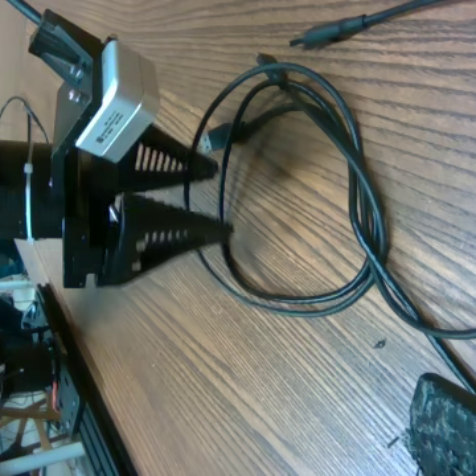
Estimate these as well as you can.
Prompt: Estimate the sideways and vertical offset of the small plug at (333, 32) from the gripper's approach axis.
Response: 75 millimetres to the right, 76 millimetres up

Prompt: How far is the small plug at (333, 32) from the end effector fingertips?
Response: 238 millimetres

